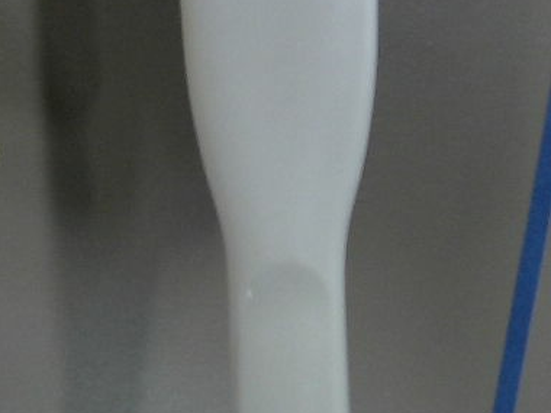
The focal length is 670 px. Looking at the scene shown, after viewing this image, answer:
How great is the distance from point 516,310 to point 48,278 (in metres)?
0.182

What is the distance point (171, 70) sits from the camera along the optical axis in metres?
0.214

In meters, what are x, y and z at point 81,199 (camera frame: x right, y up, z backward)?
(-0.063, 0.002, -0.214)

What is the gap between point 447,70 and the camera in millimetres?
245

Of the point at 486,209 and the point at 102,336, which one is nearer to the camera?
the point at 102,336

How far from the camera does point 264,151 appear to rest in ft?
0.439

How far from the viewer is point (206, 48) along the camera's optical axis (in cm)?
13.5

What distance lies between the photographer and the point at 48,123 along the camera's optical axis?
0.674 ft

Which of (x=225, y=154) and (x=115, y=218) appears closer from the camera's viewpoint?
(x=225, y=154)

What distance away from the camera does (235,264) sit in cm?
13.7

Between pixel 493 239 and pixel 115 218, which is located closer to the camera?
pixel 115 218

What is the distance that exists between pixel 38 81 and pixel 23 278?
6.4 cm

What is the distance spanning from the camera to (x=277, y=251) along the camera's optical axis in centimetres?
13.5

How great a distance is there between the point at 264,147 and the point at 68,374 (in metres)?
0.132

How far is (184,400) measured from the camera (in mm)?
239

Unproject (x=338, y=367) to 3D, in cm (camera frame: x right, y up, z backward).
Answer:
(1.3, -3.3, -14.0)

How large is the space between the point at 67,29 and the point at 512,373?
21.7 centimetres

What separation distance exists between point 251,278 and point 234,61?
44 mm

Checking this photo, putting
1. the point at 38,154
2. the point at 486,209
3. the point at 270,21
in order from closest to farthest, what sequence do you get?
the point at 270,21 → the point at 38,154 → the point at 486,209

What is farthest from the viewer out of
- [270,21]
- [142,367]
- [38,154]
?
[142,367]

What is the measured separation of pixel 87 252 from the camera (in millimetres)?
218

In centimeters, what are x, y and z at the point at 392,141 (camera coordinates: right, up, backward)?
(4.2, 2.4, -24.4)

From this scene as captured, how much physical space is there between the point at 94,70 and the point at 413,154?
4.61 inches
